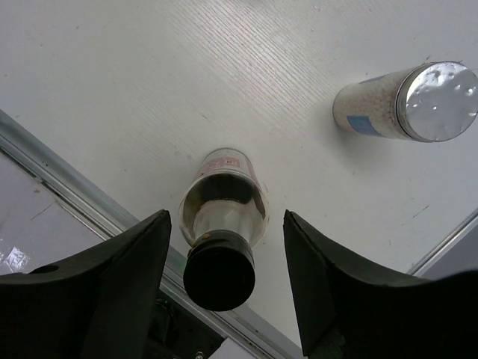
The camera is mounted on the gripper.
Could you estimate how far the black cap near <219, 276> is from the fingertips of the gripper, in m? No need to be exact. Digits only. 0.03
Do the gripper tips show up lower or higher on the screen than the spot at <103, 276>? higher
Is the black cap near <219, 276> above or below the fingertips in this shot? below
